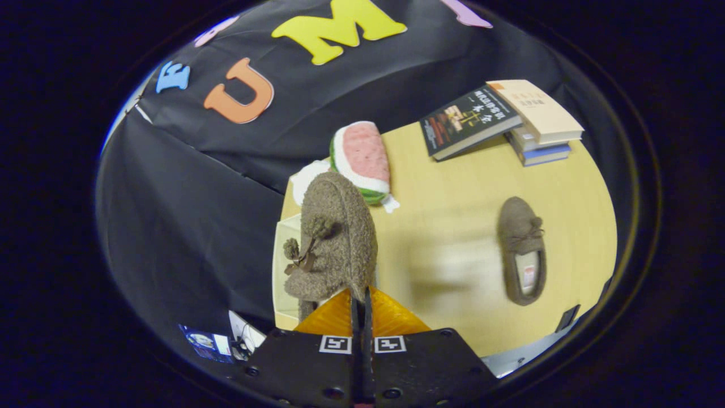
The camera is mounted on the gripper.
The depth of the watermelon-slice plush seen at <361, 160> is 16.8 inches.
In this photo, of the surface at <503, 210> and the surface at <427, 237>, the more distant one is the surface at <427, 237>.
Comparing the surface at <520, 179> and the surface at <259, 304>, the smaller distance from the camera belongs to the surface at <520, 179>.
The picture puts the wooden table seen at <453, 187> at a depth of 15.9 inches.
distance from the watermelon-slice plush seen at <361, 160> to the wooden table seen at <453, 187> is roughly 9.2 inches
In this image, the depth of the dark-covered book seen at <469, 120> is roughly 13.7 inches.
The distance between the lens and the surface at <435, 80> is 18.0 inches.
